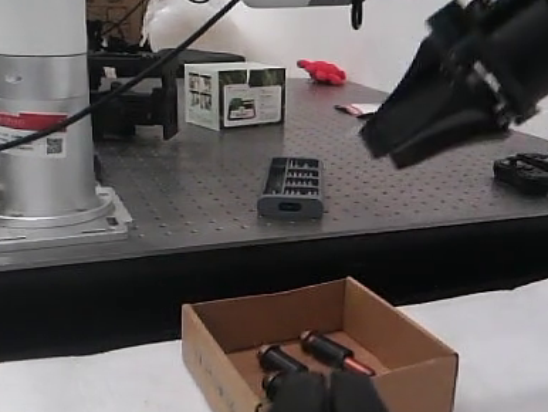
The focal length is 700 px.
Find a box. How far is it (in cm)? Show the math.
Position in the image: (406, 392)
Opposite edges: (191, 375), (449, 347)
Size in pixels = sqrt((449 - 191)^2 + (375 - 347)^2) = 260 px
Physical size ≈ 17.9 cm
Depth = focal length * physical size / size in pixels = 700 * 17.9 / 260 = 48.2 cm
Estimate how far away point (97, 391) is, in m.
0.481
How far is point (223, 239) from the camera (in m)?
0.621
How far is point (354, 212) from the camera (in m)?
0.722
